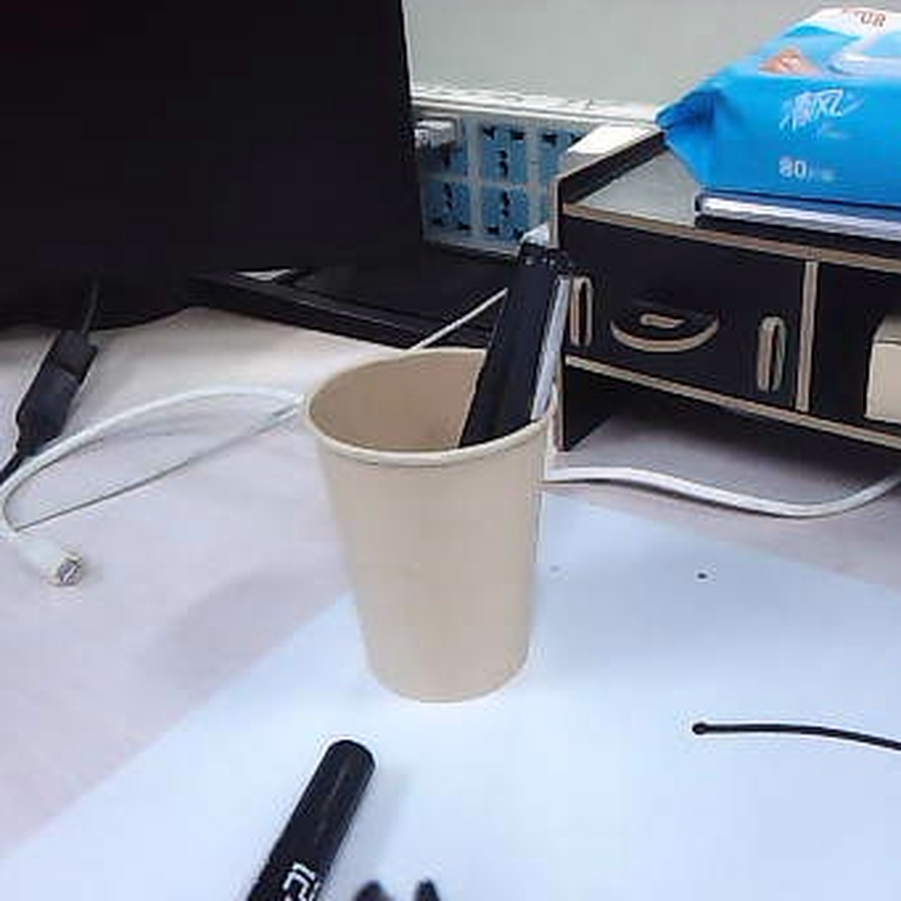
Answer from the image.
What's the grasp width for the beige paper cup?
60 millimetres

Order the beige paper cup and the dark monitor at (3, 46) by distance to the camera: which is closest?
the beige paper cup

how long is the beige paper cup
108 millimetres

